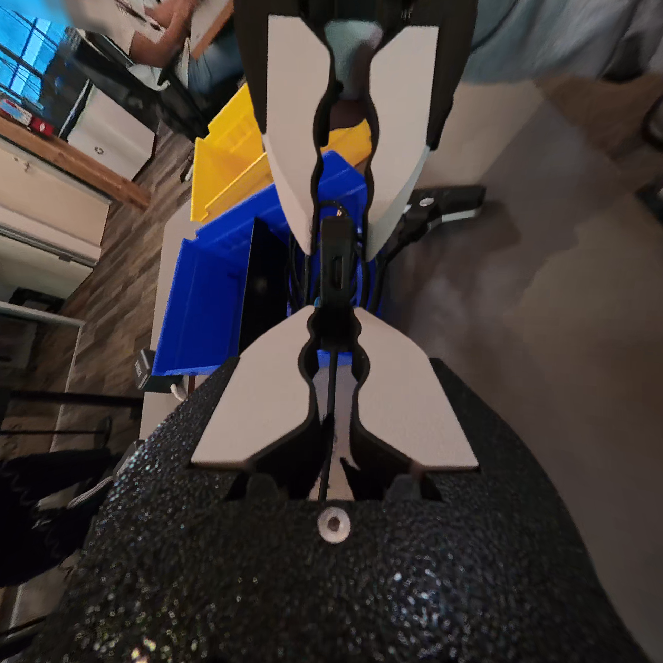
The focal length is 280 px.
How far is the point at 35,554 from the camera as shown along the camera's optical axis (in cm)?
116.3

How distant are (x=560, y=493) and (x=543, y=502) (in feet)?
0.65

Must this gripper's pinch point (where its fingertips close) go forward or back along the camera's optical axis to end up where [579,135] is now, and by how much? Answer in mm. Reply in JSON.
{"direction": "forward", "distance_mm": 108}

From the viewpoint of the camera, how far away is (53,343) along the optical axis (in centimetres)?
389.0

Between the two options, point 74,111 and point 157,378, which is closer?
point 157,378

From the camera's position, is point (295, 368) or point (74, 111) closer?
point (295, 368)

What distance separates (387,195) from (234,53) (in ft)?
6.53

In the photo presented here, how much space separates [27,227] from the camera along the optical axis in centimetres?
327.7

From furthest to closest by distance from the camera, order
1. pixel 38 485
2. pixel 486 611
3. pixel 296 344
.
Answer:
1. pixel 38 485
2. pixel 296 344
3. pixel 486 611

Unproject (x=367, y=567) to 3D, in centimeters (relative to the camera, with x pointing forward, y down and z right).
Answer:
(4.4, 3.8, 0.6)

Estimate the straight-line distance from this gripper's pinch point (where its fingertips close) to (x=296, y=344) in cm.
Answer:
4.7

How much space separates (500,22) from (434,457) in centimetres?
26.2

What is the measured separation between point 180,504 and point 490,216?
0.33 m

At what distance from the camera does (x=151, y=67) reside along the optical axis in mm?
1448

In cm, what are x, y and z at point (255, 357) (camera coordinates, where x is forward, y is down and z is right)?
(9.5, 0.9, -2.6)

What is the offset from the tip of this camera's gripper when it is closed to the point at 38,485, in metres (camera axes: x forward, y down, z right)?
(1.166, 0.734, -1.382)

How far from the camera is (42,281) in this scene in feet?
12.51

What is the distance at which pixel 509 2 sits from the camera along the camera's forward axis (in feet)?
0.55

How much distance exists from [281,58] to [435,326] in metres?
0.23

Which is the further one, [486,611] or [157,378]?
[157,378]

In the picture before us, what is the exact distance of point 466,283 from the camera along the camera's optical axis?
27.3cm

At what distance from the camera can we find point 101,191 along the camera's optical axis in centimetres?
419.9

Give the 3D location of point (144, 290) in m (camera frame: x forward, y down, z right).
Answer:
(2.624, -0.383, -1.767)

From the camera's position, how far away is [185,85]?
62.20 inches

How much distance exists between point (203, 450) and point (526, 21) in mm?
292

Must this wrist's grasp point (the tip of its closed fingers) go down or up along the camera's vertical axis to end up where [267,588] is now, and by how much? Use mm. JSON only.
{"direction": "down", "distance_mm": 48}

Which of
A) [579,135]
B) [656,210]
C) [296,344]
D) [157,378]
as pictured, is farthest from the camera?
[157,378]
